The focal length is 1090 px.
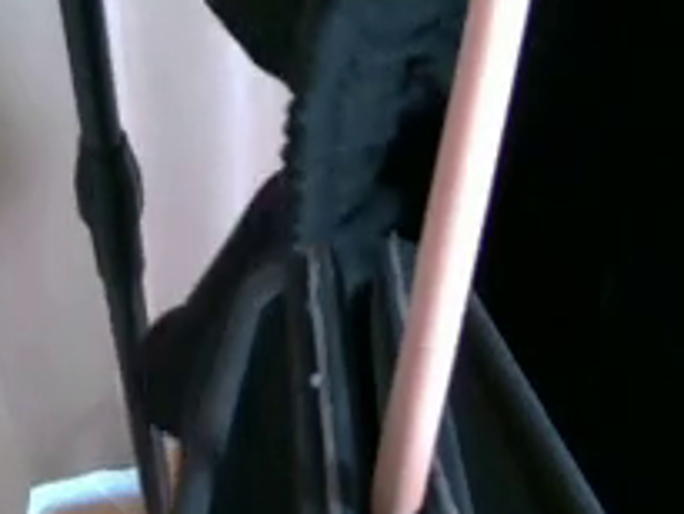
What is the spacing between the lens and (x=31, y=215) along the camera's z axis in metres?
0.938

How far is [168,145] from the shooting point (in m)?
0.979

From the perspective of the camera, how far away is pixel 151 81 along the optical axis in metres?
0.915

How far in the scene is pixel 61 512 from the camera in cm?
128.9

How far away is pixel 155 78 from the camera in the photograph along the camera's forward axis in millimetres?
915

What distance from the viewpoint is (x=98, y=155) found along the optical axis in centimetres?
51.0
